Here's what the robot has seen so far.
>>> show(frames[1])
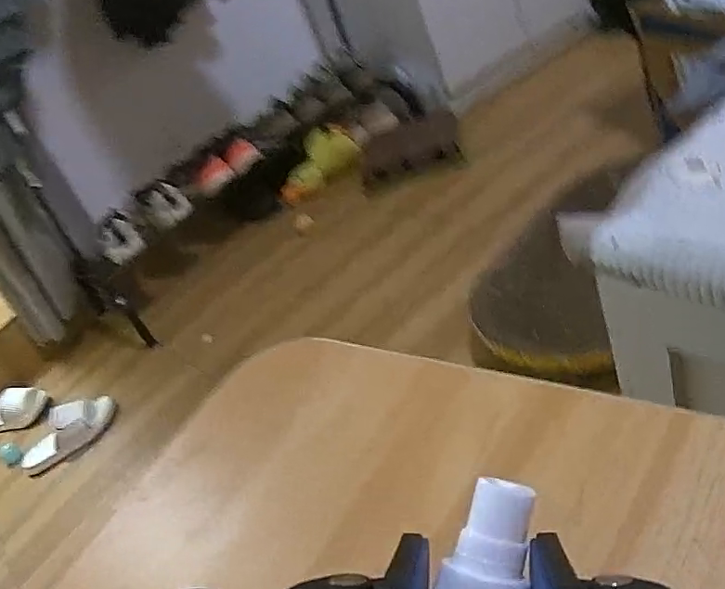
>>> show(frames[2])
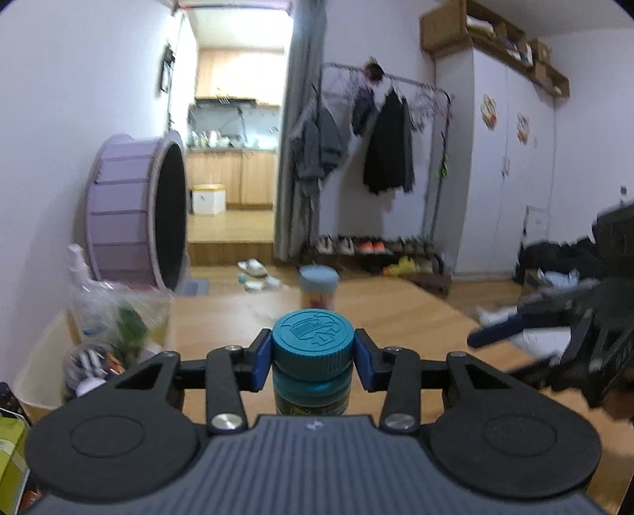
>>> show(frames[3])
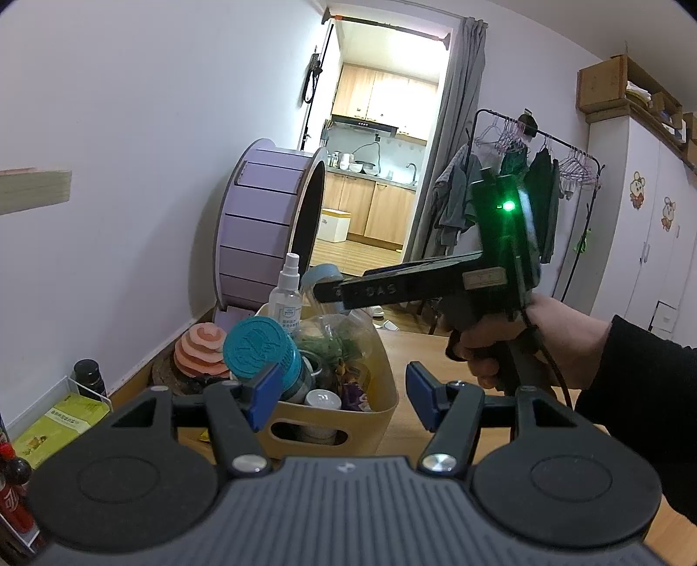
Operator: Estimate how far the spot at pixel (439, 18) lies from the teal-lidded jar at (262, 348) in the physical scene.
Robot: 2.57 meters
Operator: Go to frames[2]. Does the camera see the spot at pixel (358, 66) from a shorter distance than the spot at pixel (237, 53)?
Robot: yes
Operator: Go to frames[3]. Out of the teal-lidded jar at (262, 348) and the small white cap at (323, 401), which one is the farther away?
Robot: the small white cap
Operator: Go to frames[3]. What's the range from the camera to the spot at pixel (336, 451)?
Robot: 0.24 meters
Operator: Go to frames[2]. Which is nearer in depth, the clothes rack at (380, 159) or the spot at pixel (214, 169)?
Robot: the clothes rack at (380, 159)
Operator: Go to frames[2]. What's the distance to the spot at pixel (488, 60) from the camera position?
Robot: 1.54 meters
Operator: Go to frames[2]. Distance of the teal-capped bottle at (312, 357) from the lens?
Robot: 0.13 meters
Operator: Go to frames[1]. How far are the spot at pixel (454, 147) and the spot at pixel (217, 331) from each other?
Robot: 0.74 meters
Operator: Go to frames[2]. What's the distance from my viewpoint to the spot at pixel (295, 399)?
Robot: 0.13 meters
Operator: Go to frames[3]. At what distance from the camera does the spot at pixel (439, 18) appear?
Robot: 1.65 meters
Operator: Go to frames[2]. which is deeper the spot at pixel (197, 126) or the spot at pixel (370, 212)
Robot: the spot at pixel (197, 126)
